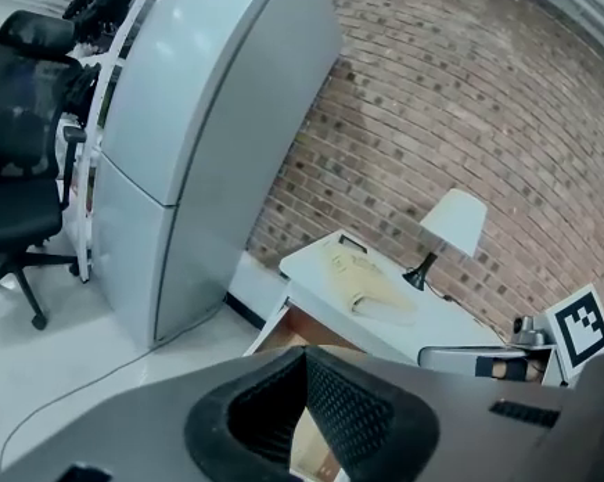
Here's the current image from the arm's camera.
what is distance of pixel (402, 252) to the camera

88 centimeters.

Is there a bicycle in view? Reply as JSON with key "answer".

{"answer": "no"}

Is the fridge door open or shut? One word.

Shut

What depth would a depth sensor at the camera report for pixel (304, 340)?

55 centimeters.

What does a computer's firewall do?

Filters network traffic

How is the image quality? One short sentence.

The image is somewhat soft, with wide-angle distortion and a cool tint.

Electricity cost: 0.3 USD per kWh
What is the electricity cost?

0.3 USD per kWh

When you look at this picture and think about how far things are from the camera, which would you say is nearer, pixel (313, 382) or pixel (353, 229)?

Pixel (313, 382).

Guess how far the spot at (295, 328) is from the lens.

55 centimeters.

